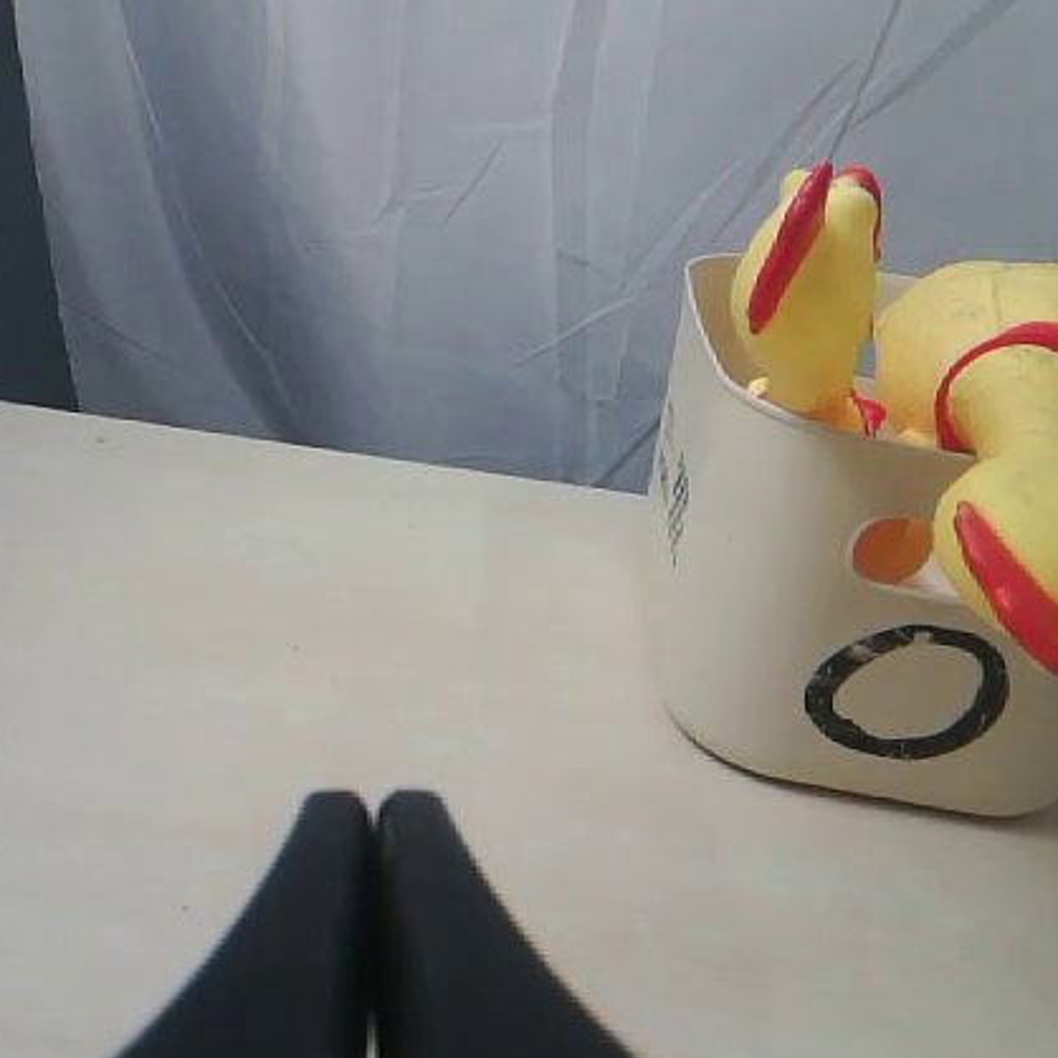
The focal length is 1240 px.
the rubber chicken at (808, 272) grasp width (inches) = 1.6
